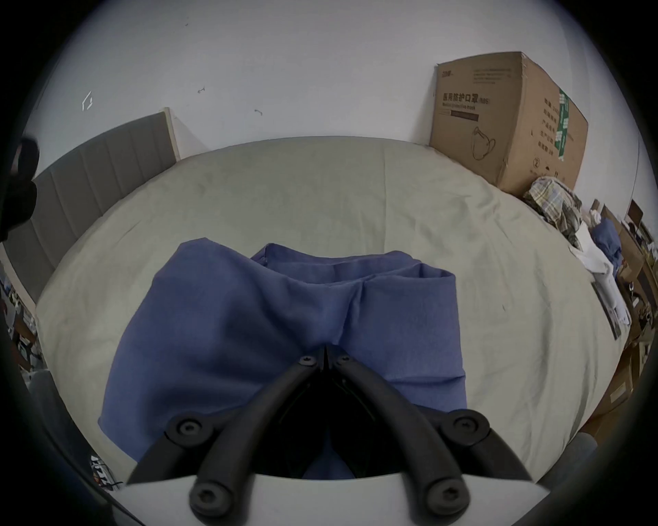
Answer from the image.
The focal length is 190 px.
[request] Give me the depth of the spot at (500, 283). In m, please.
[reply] 0.159
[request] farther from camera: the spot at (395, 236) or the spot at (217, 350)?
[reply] spot at (395, 236)
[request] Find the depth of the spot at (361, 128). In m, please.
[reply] 0.832
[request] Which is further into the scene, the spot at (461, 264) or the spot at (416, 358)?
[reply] spot at (461, 264)
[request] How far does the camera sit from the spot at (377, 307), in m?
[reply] 0.119
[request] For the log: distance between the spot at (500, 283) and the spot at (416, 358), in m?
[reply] 0.153
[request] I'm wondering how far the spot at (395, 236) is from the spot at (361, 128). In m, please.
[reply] 0.907
